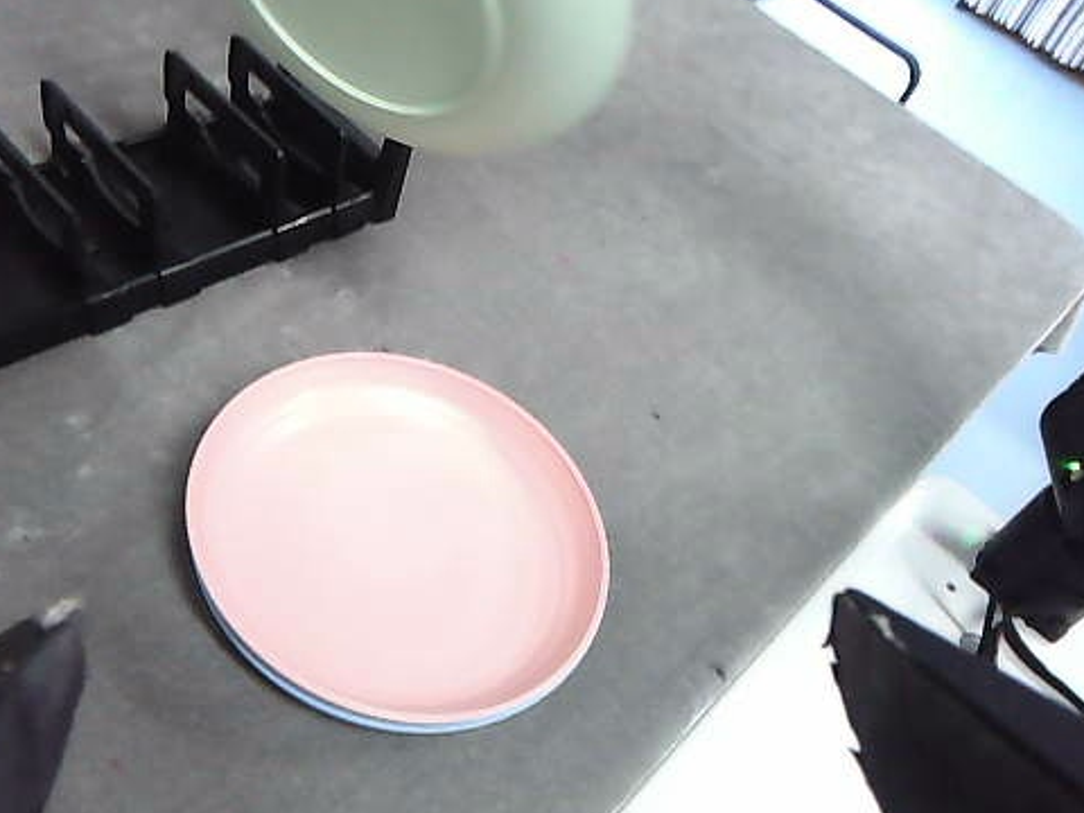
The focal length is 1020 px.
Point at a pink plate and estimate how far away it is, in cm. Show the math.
Pixel: (400, 547)
Endpoints: (185, 499), (605, 583)
Span in pixels = sqrt((605 - 185)^2 + (583 - 499)^2) = 428 px
True span ≈ 20.0 cm
Depth = focal length * true span / span in pixels = 1020 * 20.0 / 428 = 47.7 cm
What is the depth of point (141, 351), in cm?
54.2
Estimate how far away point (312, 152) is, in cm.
62.6
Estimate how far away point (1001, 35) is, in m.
3.329
